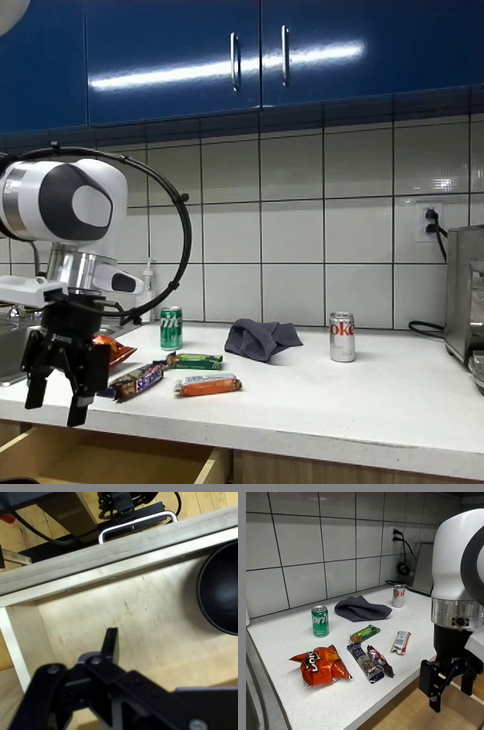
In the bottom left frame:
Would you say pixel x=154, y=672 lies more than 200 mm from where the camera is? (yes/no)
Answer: Yes.
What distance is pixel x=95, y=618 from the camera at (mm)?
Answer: It's 368 mm away.
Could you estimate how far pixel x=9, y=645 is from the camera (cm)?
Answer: It's about 28.4 cm away.
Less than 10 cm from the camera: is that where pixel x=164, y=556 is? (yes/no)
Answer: No.
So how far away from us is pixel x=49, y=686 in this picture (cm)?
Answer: The camera is 9.7 cm from pixel x=49, y=686.
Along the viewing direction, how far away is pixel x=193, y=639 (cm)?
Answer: Roughly 36.4 cm.
